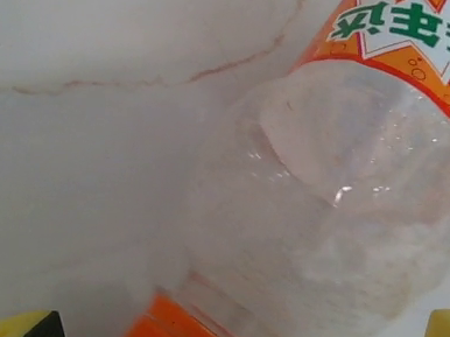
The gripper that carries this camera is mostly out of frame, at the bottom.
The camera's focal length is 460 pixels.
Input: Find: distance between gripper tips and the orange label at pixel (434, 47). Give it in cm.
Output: ~7.1 centimetres
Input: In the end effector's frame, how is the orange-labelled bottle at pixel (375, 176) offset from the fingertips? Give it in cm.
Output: 2.4 centimetres to the right, 3.3 centimetres up, 0.7 centimetres forward
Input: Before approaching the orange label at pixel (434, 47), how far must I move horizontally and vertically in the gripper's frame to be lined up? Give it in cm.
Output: 3.9 centimetres to the right, 5.3 centimetres up
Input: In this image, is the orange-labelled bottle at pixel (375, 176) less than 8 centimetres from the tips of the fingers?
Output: Yes
